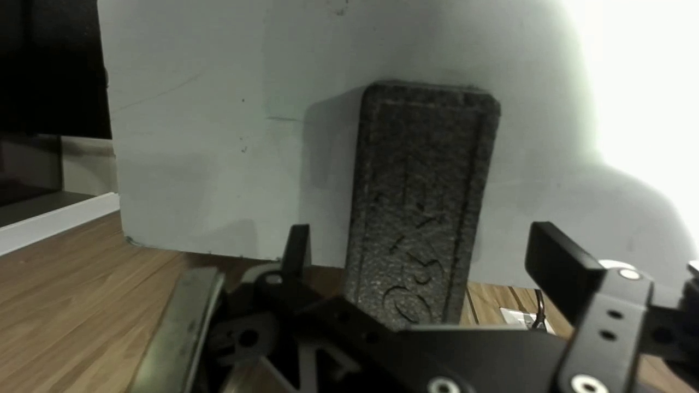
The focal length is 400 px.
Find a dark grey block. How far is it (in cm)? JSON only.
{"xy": [428, 124], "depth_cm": 16.0}
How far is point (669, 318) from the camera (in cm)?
11.1
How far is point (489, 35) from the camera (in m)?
0.163
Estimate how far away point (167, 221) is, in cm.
20.6
